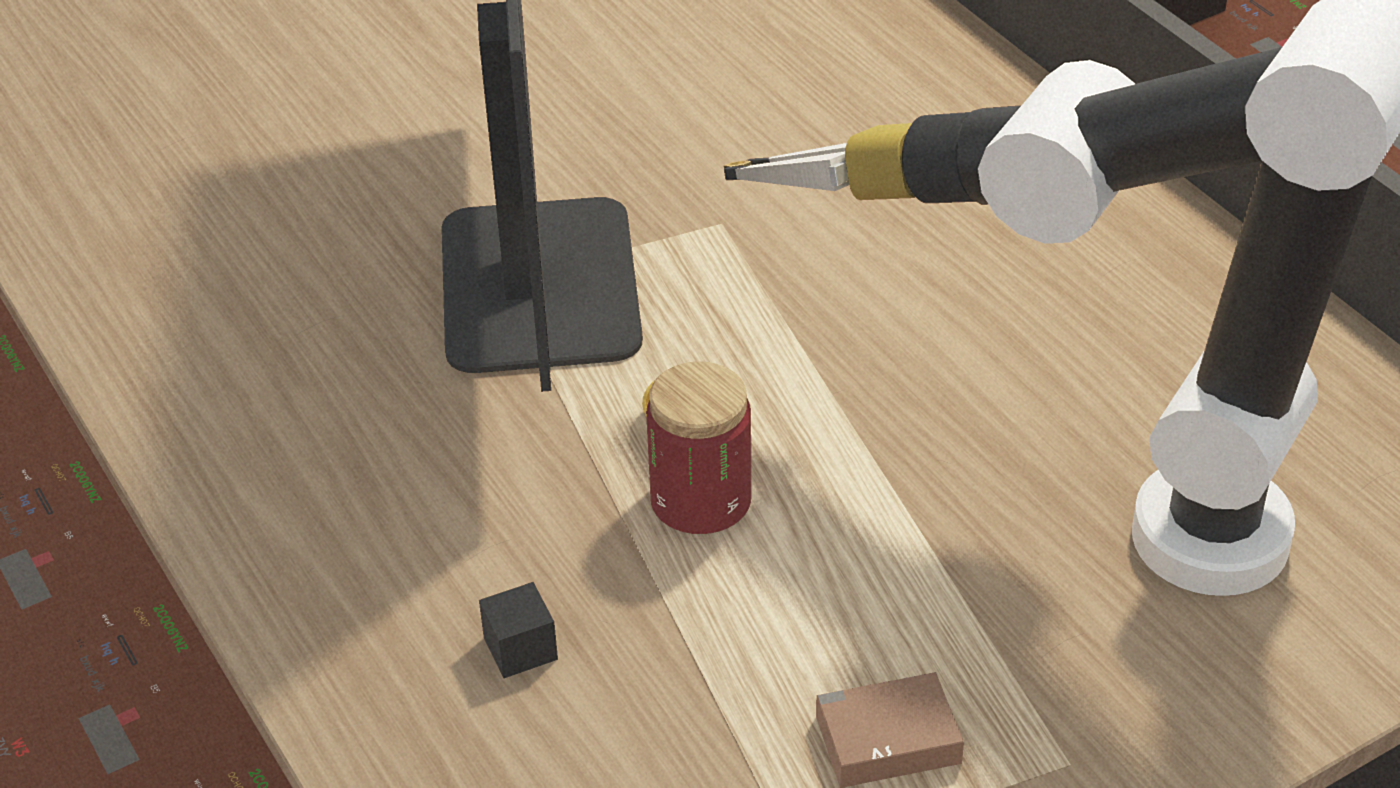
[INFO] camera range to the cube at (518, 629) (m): 1.62
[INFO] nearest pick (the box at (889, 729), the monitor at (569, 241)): box
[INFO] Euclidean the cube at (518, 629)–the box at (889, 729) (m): 0.28
